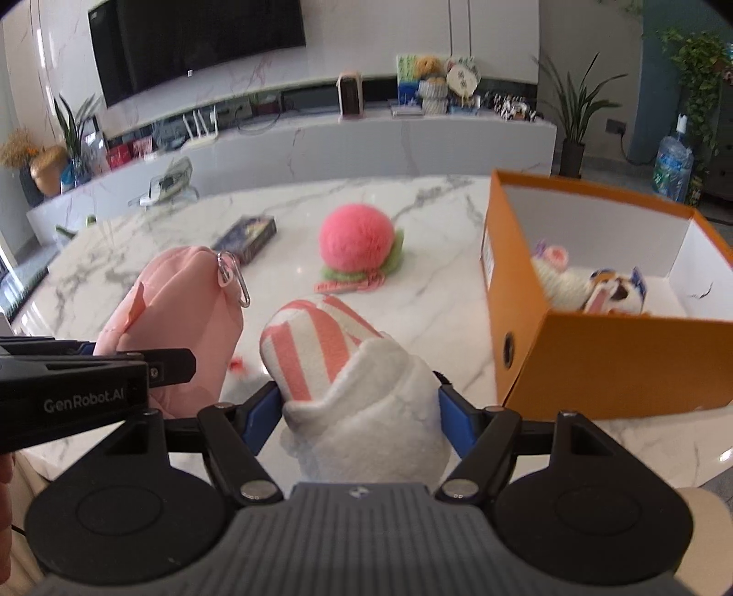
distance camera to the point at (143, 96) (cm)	140
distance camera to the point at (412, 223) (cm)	47
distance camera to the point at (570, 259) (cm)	36
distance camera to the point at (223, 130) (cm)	157
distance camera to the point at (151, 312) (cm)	15
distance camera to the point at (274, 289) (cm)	39
